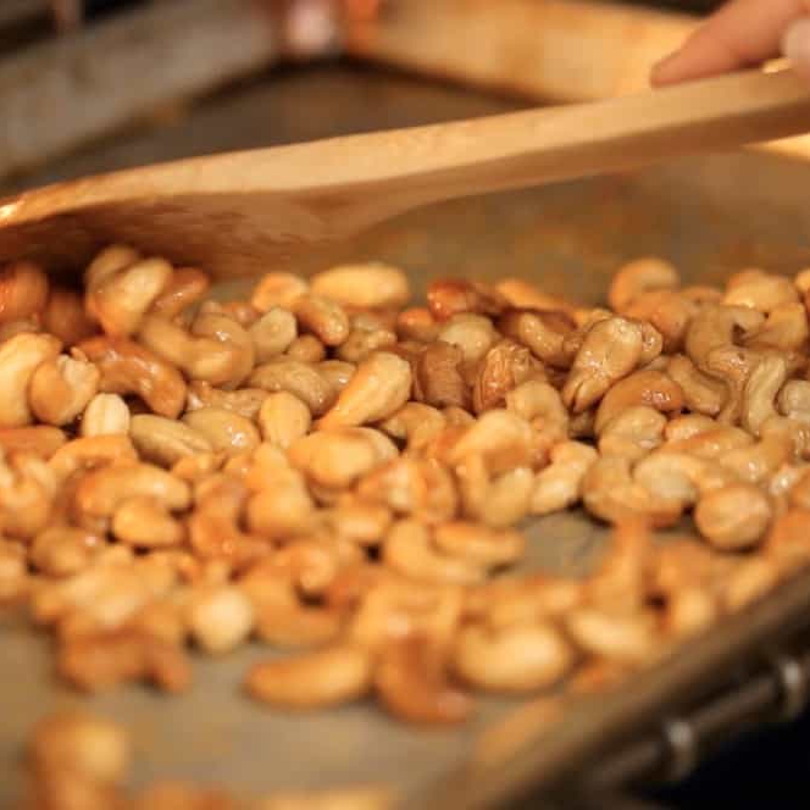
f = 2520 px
1. How far is it from the wooden spoon at pixel (369, 181) over to the light brown nut at pixel (312, 678) in metres? Roughly is fine. Number only.
0.13
2. Which is closer to where the photo was taken from, the wooden spoon or the light brown nut at pixel (312, 678)?
light brown nut
